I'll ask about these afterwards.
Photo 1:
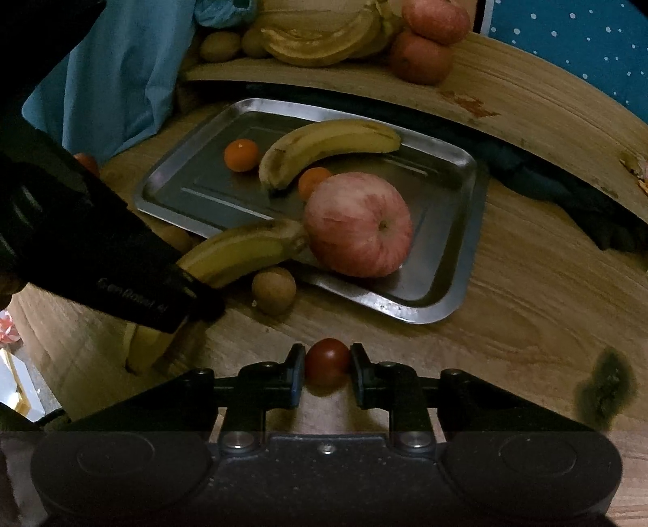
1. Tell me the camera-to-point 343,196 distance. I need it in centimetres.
It's about 15.3 cm away.
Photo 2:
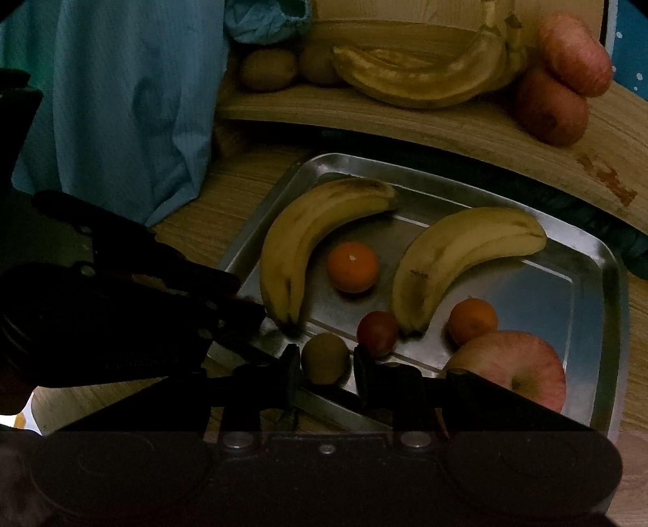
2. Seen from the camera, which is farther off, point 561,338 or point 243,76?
That would be point 243,76.
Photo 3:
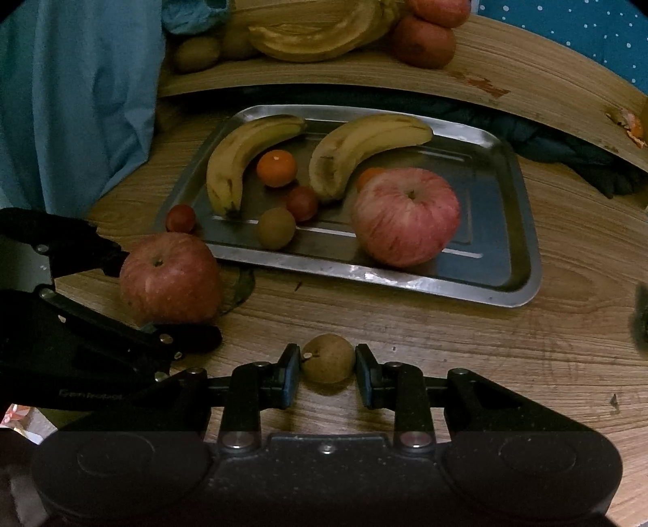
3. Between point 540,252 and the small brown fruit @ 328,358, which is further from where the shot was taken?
Point 540,252, it's more distant.
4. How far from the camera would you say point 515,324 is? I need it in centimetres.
I'd say 17.2 cm.
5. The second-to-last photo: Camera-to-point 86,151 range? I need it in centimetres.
I'd estimate 17.8 cm.
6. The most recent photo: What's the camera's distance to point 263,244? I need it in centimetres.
Looks like 20.5 cm.
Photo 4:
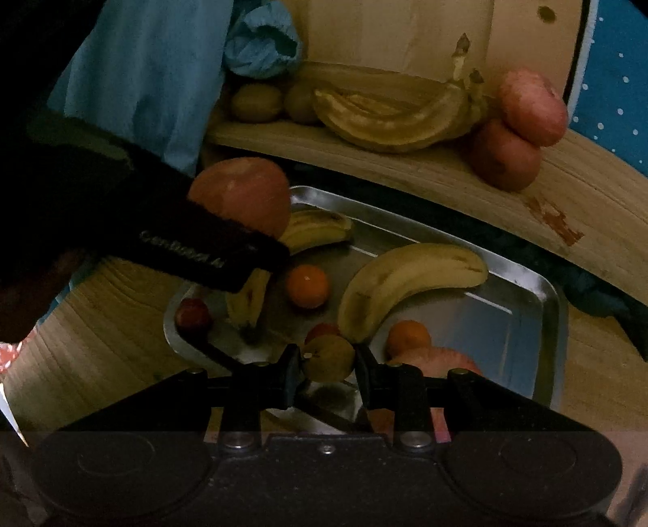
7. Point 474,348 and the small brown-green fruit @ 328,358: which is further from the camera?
The farther one is point 474,348.
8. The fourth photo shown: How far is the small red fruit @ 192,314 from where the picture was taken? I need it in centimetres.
I'd estimate 20.4 cm.
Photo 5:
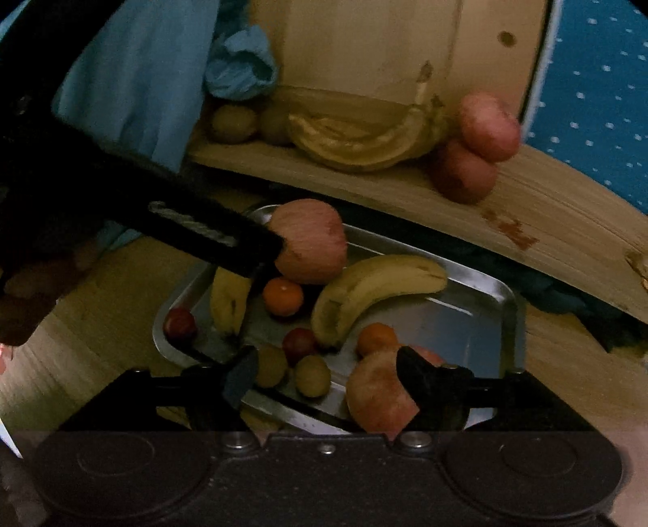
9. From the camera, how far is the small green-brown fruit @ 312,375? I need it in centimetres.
Its depth is about 19.6 cm.
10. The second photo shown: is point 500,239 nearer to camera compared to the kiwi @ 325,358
no
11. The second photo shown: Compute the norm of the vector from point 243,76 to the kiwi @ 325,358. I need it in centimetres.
About 28.6 cm, straight-line.
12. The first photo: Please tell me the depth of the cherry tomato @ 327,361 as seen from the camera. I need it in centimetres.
13.4 cm from the camera.
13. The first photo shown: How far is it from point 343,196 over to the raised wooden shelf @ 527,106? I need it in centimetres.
Around 28.4 cm, point to point.
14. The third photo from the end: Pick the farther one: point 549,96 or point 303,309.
It would be point 549,96.
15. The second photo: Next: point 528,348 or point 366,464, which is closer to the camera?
Point 366,464, I think.
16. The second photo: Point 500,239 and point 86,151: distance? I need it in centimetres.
About 33.1 cm.
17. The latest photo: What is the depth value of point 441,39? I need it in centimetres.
22.9 cm, roughly.
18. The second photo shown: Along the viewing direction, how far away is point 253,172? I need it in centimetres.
29.5 cm from the camera.
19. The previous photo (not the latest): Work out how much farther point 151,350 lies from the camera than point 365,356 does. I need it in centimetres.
By about 7.8 cm.
